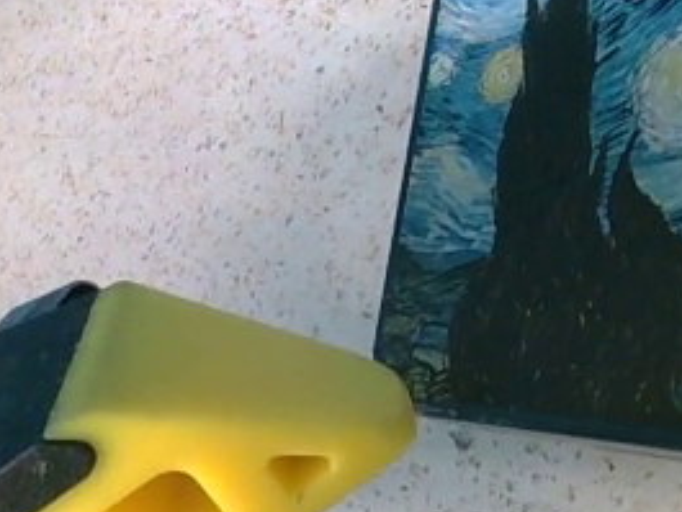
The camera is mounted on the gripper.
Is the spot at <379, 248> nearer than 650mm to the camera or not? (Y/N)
Y
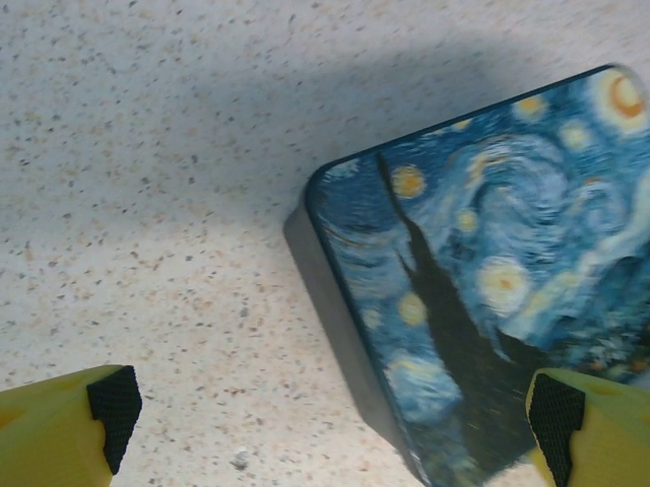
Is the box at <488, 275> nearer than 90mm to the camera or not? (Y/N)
N
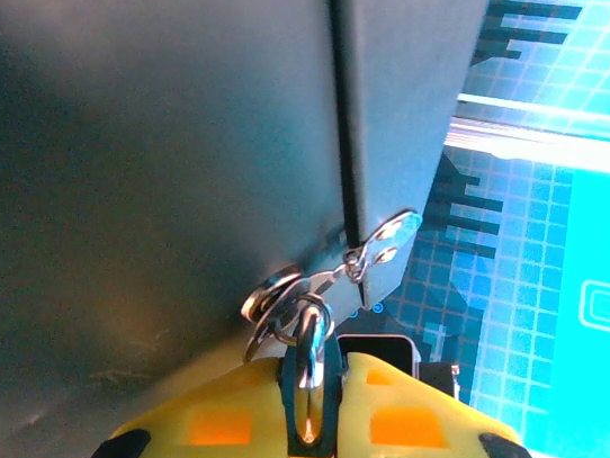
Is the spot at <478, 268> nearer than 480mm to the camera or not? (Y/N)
N
